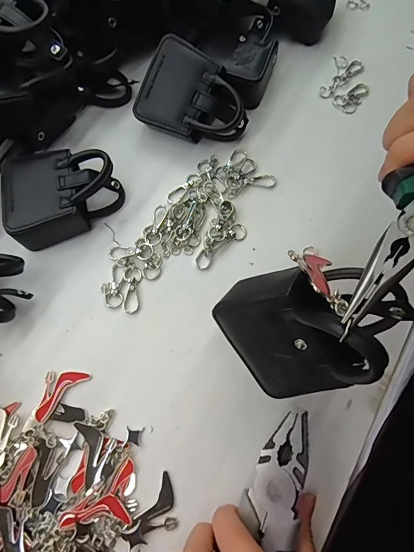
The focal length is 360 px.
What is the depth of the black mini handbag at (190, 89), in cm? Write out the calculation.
Endpoints: (144, 75), (248, 120)
True size ≈ 10.4 cm
Apparent size = √((248 - 144)² + (120 - 75)²) = 113 px
Depth = focal length · true size / apparent size = 360 · 10.4 / 113 = 33.1 cm
